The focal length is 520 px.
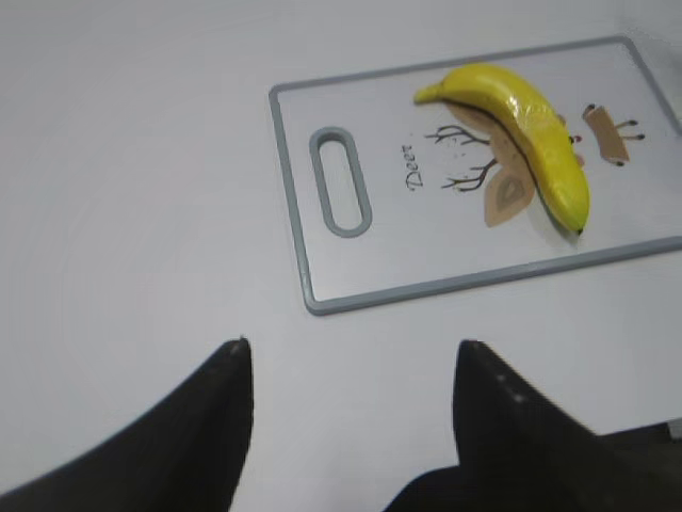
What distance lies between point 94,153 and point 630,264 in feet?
1.535

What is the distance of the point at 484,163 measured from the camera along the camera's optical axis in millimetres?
463

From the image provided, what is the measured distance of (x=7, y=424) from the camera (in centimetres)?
37.0

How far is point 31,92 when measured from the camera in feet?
1.656

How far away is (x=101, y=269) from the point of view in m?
0.423

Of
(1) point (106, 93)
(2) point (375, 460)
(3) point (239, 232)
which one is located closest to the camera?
(2) point (375, 460)

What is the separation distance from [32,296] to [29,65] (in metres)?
0.250

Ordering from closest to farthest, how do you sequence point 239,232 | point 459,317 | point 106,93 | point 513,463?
1. point 513,463
2. point 459,317
3. point 239,232
4. point 106,93

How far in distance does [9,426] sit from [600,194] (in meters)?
0.492

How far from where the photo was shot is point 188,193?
1.493 feet

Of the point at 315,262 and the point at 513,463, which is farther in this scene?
the point at 315,262

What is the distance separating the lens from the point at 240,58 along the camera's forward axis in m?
0.524

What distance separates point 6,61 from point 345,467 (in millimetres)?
500

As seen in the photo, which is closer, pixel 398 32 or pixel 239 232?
pixel 239 232

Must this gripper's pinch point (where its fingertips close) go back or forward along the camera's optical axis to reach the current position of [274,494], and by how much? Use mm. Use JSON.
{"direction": "forward", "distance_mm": 231}

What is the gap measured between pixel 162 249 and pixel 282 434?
17.9 centimetres

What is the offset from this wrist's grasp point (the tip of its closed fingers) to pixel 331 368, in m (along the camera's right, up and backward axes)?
(-0.011, -0.062, -0.268)

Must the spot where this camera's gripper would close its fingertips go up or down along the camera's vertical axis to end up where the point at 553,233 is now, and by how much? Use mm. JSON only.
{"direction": "up", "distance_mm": 39}

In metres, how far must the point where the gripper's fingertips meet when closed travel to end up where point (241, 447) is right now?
0.028

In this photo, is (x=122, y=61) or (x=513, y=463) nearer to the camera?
(x=513, y=463)

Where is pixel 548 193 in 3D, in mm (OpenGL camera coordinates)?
(166, 39, -426)

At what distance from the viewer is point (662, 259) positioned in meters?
0.427

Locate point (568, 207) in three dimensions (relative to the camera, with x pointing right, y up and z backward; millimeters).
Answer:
(176, 27, -413)

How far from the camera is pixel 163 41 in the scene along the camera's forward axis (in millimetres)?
535

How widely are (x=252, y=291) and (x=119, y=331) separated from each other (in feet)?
0.336

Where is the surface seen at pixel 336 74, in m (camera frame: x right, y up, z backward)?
(-0.007, 0.164, -0.515)

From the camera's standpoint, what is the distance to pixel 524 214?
0.440 metres
